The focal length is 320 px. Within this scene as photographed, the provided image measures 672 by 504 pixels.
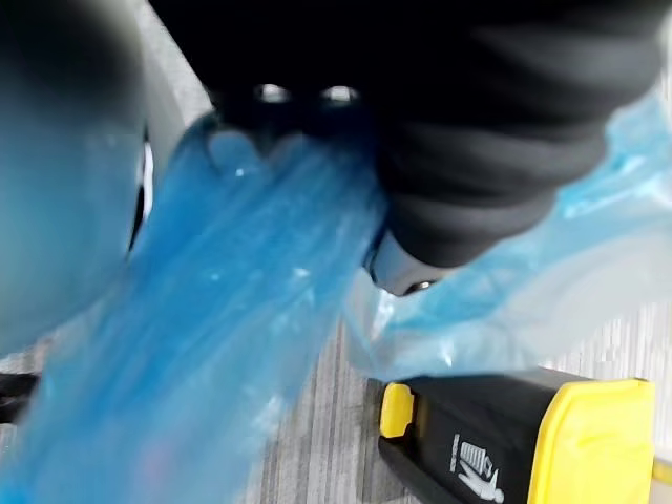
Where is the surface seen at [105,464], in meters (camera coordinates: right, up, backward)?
(-0.071, -0.060, -0.093)

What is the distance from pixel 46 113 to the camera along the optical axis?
3.92 inches

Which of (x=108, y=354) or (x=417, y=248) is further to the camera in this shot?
(x=108, y=354)

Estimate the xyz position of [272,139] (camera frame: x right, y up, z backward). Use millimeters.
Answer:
(-19, 32, -84)

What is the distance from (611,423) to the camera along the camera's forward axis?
0.451 metres

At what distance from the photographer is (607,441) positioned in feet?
1.452

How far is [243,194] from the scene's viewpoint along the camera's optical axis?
84 mm

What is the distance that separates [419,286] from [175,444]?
85 mm

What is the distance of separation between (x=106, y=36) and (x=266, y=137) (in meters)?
0.090

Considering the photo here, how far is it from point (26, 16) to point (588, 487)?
0.645m

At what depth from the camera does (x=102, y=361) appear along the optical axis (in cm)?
10.2

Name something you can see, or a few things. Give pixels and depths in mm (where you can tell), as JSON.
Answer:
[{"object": "trash can", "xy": [525, 442], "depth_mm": 436}, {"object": "blue film", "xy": [243, 316]}]

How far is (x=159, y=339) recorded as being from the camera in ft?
0.303

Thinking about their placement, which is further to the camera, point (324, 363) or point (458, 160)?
point (324, 363)

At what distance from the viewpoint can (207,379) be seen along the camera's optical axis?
0.093 meters

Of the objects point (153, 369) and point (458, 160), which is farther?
point (153, 369)

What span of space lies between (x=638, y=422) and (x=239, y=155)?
70.5 centimetres

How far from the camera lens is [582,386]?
452 mm
